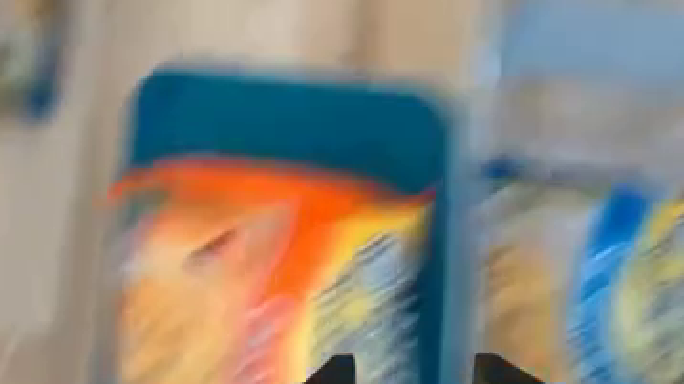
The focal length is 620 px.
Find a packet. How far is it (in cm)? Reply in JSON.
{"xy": [272, 256], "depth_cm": 21.5}
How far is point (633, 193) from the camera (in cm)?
27.3
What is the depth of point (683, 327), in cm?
26.7
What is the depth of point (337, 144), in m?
0.270
